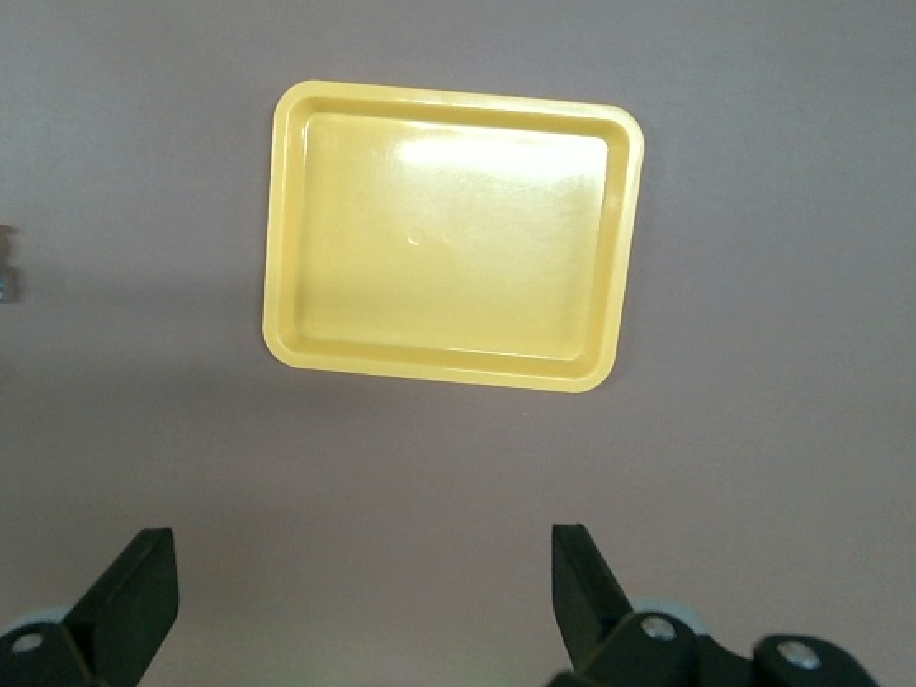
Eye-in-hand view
Width of the shallow yellow plastic tray at x=448, y=232 please. Round it. Spell it out.

Thirty-three centimetres.

Depth of the shallow yellow plastic tray at x=448, y=232 from the viewer? Round it. Spell it out.

Sixty-one centimetres.

